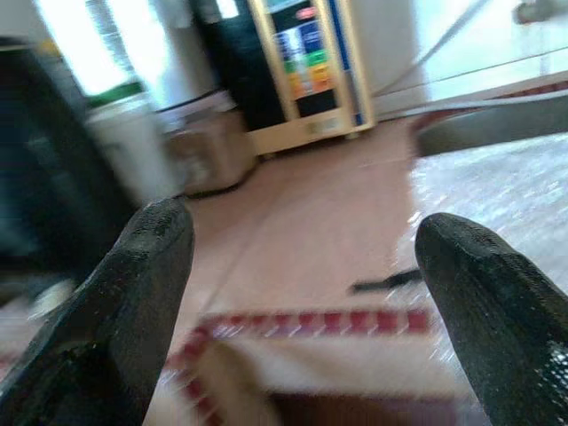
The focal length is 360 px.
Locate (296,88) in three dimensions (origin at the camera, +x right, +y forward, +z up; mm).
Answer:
(16, 593, 209)

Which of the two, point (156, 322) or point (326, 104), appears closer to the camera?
point (156, 322)

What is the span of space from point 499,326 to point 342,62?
1.848 ft

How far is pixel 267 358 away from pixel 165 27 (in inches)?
18.84

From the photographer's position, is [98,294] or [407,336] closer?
[98,294]

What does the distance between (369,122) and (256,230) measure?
0.955 feet

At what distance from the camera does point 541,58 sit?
2.104 feet

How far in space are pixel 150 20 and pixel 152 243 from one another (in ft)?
1.813

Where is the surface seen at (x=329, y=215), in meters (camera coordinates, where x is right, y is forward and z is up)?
(0.050, 0.422, -0.001)

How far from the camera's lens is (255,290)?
34.8 cm

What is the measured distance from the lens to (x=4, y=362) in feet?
1.233

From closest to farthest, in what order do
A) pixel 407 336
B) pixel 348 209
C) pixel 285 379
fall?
pixel 407 336
pixel 285 379
pixel 348 209

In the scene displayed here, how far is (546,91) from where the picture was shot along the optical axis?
58.9 centimetres

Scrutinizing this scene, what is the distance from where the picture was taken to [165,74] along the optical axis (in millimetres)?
540

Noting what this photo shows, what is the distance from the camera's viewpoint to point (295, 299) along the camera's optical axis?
1.050 ft

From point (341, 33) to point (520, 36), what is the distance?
0.347m

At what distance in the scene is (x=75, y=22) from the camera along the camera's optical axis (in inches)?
21.13

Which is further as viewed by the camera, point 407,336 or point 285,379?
point 285,379

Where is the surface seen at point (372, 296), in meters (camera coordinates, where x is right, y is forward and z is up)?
(0.069, 0.291, -0.067)

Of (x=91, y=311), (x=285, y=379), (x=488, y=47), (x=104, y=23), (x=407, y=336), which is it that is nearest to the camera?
(x=91, y=311)

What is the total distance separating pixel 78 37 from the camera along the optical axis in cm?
55.3

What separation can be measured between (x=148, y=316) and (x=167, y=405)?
0.968 ft

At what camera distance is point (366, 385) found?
0.292 m
